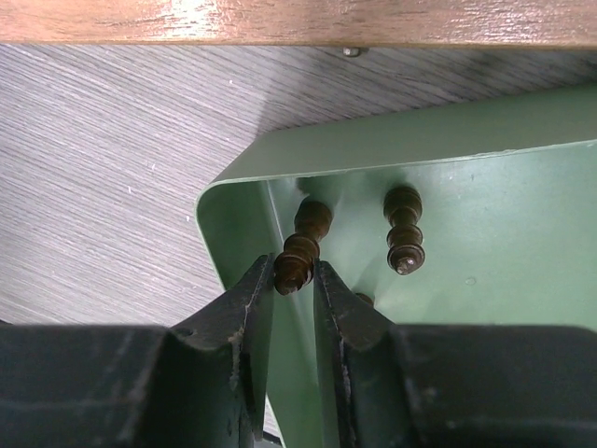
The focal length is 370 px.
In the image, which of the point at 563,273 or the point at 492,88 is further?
the point at 563,273

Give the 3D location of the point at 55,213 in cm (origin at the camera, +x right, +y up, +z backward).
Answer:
(-14.6, 0.6, -21.6)

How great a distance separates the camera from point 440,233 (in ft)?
0.561

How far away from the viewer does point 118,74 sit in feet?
0.537

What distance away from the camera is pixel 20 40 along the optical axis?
140mm

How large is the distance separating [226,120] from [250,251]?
0.197 ft

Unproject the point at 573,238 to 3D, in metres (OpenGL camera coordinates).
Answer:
(0.121, -0.007, -0.160)

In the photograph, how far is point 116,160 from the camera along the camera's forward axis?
0.616 feet

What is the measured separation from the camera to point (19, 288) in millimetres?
262

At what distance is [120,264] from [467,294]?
0.664ft

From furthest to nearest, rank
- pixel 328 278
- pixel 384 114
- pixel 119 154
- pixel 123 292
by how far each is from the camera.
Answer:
pixel 123 292 → pixel 119 154 → pixel 384 114 → pixel 328 278

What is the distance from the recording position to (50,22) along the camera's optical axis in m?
0.133

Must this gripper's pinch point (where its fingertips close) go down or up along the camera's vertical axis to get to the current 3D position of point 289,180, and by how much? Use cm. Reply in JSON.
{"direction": "up", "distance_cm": 3.8}

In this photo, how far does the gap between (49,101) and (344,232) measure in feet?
0.521

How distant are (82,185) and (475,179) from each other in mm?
201

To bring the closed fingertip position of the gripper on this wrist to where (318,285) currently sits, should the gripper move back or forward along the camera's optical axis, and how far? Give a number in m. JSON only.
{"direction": "back", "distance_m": 0.036}

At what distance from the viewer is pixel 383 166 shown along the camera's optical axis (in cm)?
9.8

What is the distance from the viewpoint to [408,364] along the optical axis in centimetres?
3.3

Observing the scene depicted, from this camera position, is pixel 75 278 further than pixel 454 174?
Yes

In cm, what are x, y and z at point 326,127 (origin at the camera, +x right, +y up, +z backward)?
(1.1, 3.9, -14.8)

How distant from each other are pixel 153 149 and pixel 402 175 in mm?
120

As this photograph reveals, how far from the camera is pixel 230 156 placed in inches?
6.84

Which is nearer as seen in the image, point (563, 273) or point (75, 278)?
point (563, 273)

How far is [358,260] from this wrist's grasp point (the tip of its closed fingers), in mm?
50

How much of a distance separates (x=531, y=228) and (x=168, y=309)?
213 millimetres

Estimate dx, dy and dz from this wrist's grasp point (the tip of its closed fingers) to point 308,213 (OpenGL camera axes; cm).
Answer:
(0.7, 2.3, -1.7)

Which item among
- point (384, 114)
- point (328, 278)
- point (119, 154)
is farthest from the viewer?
point (119, 154)
